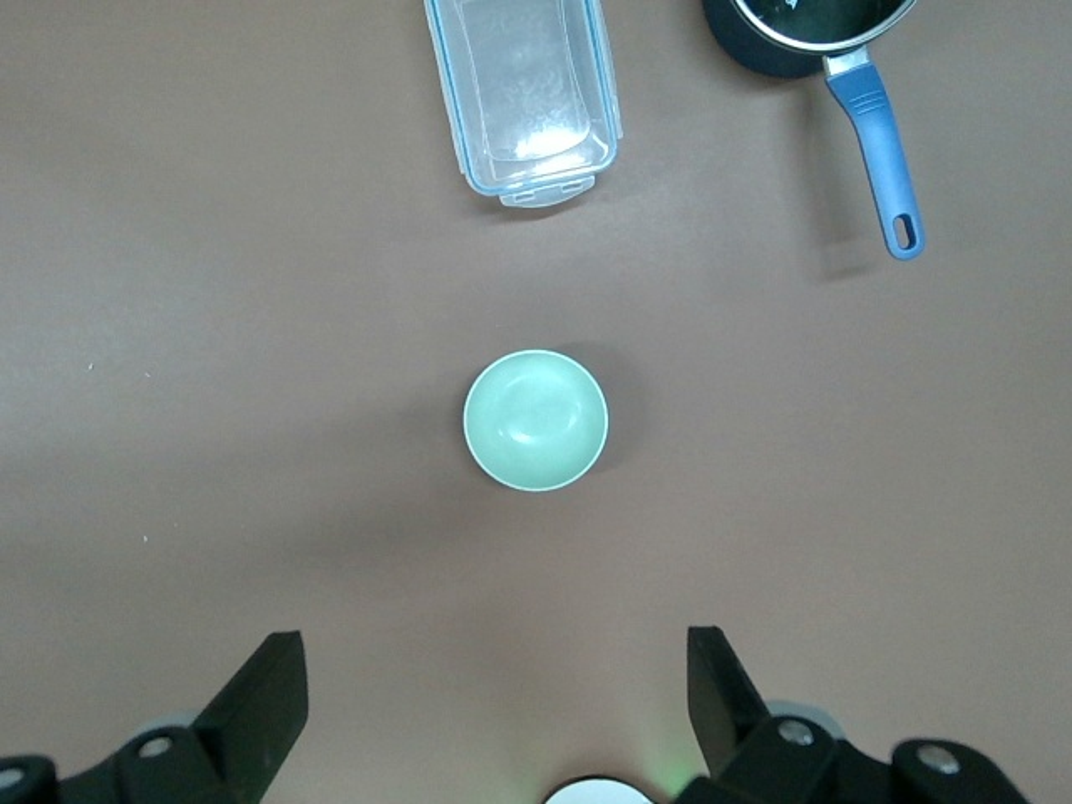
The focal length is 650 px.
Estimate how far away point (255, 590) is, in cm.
69.2
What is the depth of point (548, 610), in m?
0.682
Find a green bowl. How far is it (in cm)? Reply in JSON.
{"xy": [533, 417], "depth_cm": 64.1}
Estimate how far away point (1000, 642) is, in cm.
66.9
